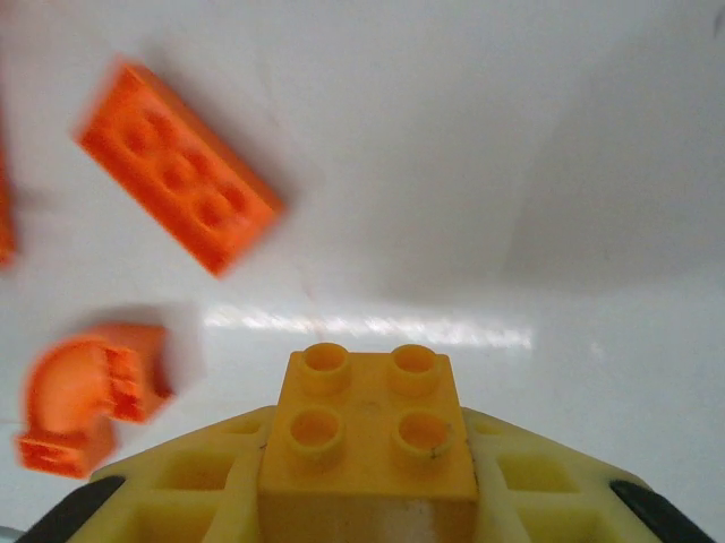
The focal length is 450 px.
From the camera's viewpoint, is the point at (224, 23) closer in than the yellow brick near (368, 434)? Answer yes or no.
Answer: no
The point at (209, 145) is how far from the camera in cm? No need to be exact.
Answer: approx. 13 cm
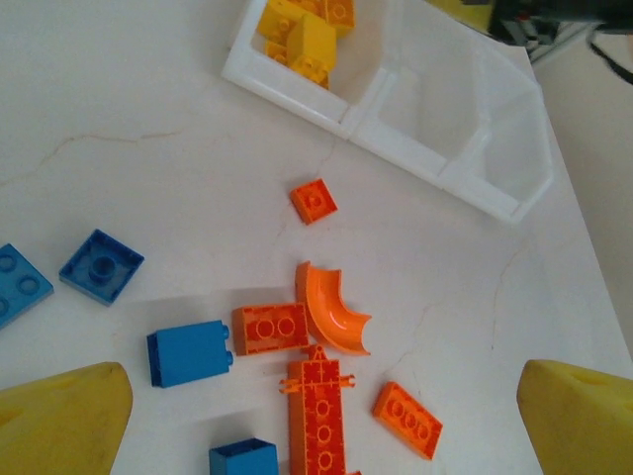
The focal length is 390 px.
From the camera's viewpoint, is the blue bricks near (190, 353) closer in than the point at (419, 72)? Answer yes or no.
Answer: yes
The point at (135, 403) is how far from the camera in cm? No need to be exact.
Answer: approx. 23 cm
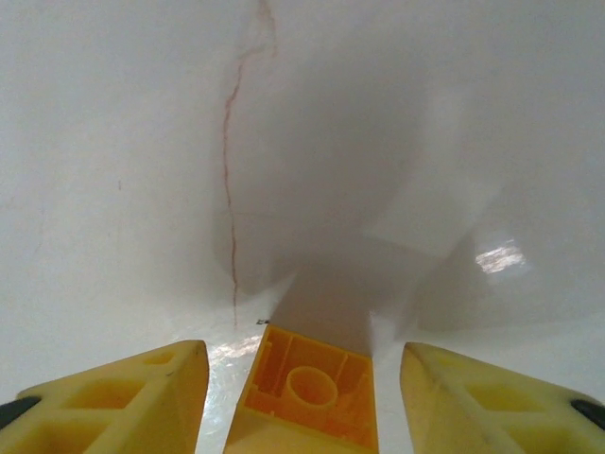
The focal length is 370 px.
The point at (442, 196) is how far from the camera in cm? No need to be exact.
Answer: approx. 9 cm
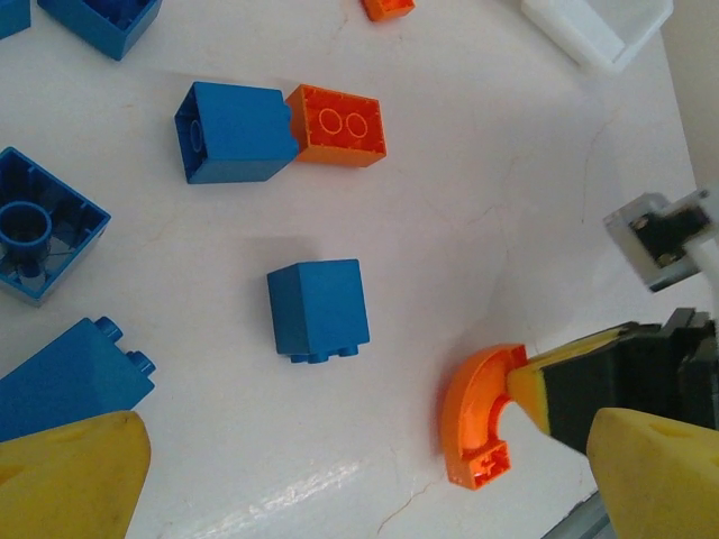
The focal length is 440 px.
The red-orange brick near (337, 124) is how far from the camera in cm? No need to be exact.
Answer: approx. 22 cm
